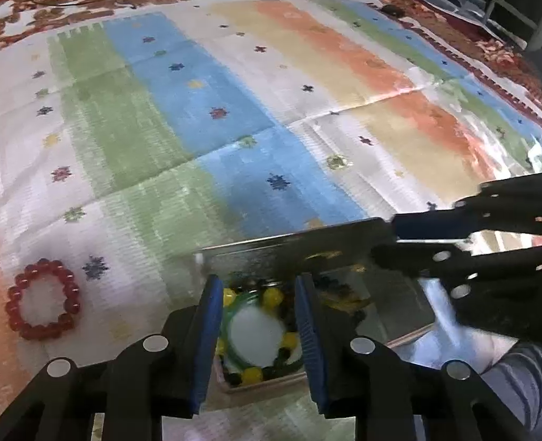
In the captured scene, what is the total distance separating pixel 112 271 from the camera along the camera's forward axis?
0.783ft

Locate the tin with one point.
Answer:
[285,251]

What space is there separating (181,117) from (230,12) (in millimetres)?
358

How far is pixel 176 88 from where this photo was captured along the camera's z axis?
0.375 meters

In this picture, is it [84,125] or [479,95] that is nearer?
[84,125]

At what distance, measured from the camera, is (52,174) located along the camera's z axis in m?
0.273

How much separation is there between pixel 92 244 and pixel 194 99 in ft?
0.715

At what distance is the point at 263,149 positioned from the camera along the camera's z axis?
1.124ft

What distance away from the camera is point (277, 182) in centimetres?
32.2

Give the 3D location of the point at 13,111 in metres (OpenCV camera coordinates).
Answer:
(-0.340, -0.141, 0.308)

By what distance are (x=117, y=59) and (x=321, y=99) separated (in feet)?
1.008

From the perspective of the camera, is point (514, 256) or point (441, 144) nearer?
point (514, 256)

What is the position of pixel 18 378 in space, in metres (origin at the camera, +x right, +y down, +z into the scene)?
(-0.191, 0.124, 0.168)

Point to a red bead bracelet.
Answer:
(45, 307)

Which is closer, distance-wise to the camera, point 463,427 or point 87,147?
point 463,427

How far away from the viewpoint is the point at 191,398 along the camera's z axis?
6.6cm

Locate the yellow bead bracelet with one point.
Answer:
[272,296]

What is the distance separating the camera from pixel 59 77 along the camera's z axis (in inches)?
14.07

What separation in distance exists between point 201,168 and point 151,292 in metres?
0.135

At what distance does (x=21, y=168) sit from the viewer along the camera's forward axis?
26.8 cm
